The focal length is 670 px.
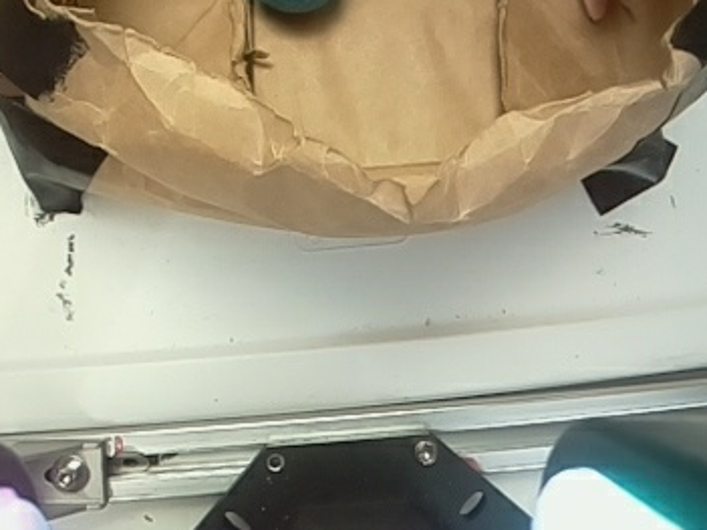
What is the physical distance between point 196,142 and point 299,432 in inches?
5.90

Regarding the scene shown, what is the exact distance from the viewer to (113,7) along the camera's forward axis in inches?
10.67

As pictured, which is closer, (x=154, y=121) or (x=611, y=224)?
(x=154, y=121)

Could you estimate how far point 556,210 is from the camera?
284 millimetres

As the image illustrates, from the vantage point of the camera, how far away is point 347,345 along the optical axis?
10.81 inches

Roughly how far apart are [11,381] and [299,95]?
0.170 metres

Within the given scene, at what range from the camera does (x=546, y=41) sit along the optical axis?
11.18 inches

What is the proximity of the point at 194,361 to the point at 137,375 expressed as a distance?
0.079 feet

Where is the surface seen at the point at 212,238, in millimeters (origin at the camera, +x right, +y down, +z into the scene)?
(-58, -11, 272)

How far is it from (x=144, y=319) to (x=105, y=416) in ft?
0.141

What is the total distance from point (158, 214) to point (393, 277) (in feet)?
0.332

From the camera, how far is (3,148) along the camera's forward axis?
26.6 centimetres

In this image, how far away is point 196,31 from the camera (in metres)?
0.272

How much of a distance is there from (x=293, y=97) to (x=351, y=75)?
2.6cm

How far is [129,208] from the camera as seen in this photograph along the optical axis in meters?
0.270

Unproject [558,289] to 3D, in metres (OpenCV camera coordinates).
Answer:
(0.084, 0.010, 0.283)

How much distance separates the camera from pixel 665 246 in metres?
0.288

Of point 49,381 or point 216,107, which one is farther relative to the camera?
point 49,381

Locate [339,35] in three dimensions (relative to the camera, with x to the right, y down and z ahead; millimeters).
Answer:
(-5, -97, 279)

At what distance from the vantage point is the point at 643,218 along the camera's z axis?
28.7 centimetres

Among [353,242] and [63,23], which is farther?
[353,242]
